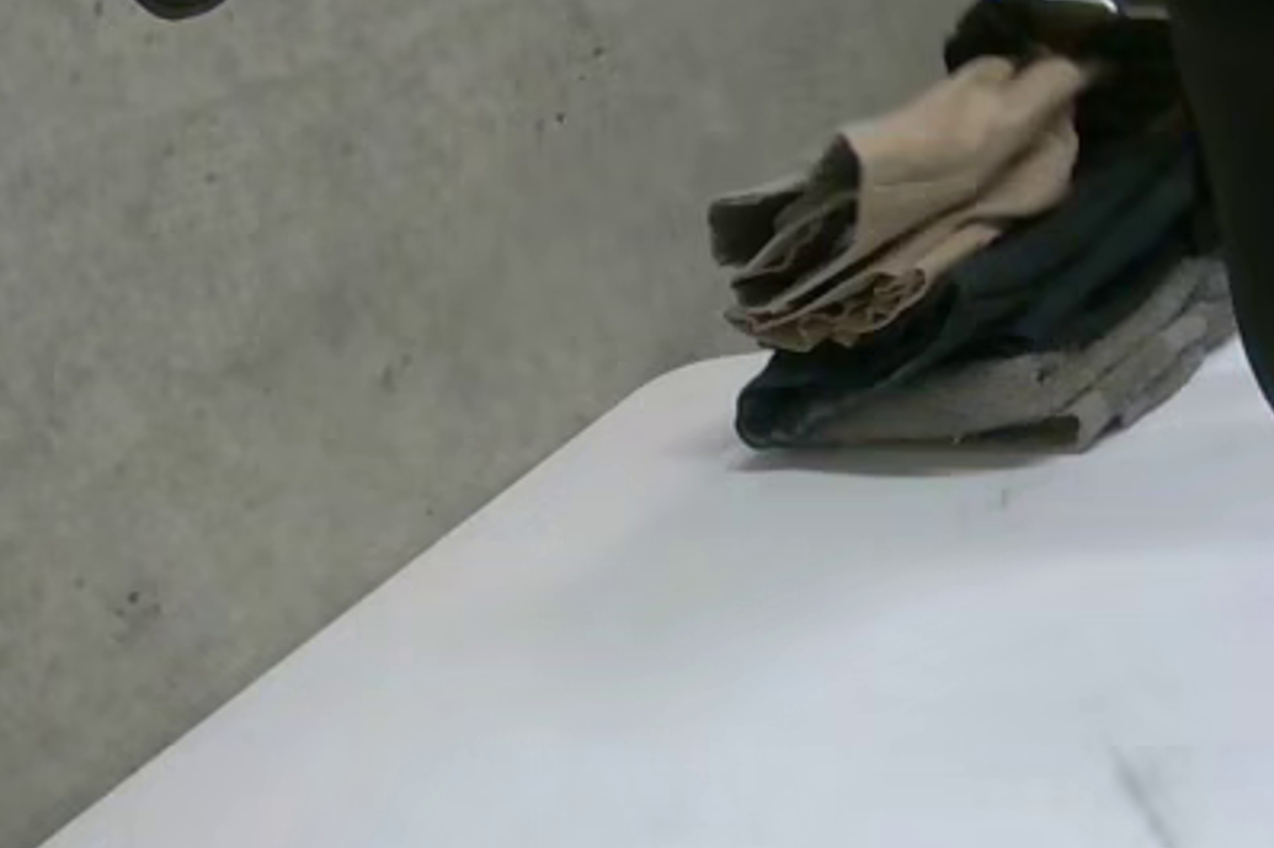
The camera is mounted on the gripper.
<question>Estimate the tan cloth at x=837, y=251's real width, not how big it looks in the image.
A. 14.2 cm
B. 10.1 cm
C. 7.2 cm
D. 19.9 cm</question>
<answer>C. 7.2 cm</answer>
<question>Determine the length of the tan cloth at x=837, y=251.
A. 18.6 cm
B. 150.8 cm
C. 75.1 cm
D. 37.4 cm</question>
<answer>A. 18.6 cm</answer>
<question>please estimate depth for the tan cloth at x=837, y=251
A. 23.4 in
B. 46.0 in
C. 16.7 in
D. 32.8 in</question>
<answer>A. 23.4 in</answer>
